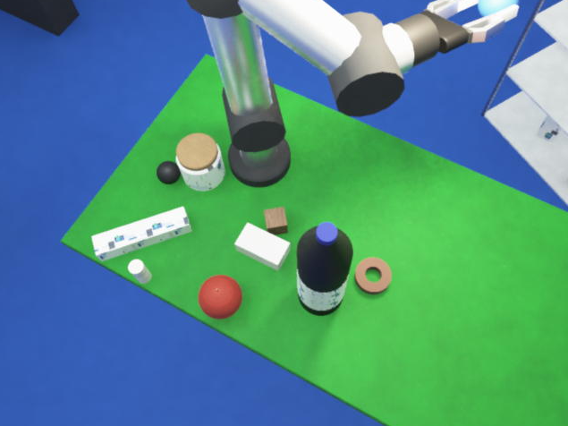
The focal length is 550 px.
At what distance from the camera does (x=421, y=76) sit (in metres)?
2.418

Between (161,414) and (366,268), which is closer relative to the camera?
(366,268)

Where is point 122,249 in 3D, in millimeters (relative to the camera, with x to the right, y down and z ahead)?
(-316, 71, 1090)

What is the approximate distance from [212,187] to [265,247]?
187 millimetres

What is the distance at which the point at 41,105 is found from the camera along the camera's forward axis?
7.919ft

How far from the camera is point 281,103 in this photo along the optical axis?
49.26 inches

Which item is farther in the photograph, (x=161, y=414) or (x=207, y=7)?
(x=161, y=414)

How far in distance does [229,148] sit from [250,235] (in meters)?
0.210

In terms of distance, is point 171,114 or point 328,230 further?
point 171,114

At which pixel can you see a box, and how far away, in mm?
(141,234), 1088 mm

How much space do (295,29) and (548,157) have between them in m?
1.840

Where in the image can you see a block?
(262,246)

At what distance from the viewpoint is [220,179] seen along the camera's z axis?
45.46 inches

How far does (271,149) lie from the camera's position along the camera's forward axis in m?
1.098

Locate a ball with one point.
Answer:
(168, 172)

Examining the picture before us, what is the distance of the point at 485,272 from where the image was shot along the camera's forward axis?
3.514 ft

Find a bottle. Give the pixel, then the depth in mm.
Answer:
(323, 268), 823 mm

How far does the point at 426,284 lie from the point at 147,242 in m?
0.554

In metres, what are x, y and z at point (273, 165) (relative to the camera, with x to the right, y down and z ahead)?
(-0.022, -0.100, 1.145)

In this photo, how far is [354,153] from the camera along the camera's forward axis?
1191 mm

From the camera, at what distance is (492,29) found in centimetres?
82.7
